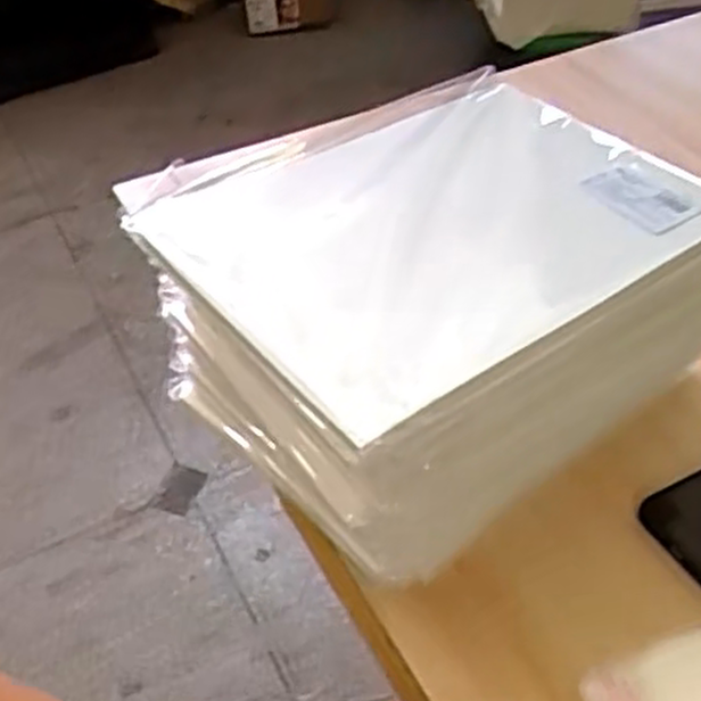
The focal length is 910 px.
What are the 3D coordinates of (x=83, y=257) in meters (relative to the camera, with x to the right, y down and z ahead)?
(-0.599, -0.207, 2.072)

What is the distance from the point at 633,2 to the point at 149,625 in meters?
1.902

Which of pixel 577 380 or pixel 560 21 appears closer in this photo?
pixel 577 380

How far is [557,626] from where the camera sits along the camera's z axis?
476mm

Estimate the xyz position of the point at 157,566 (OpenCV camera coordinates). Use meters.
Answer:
(-0.314, 0.351, 1.478)

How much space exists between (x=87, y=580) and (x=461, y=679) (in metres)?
1.146

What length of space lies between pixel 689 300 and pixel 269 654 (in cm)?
104.7

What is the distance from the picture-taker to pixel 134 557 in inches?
58.68

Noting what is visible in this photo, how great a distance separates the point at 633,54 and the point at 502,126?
0.479 m

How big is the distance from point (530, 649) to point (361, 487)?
14.6 centimetres

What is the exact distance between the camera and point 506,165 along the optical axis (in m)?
0.501

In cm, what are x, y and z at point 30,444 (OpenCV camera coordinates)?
(-59.5, 17.5, 170.0)

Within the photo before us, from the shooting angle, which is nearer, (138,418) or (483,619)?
(483,619)

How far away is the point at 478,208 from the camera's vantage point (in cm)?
48.3

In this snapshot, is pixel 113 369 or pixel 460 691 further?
pixel 113 369

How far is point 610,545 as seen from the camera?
0.519 metres

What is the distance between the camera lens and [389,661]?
48.9 cm

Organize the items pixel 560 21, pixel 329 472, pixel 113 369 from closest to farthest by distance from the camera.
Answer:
pixel 329 472
pixel 113 369
pixel 560 21

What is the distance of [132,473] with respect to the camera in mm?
1615

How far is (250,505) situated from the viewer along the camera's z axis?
1.540 metres

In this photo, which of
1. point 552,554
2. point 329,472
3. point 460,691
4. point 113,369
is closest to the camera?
point 329,472

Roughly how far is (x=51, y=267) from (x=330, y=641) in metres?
1.125

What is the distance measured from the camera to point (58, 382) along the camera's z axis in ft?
5.888
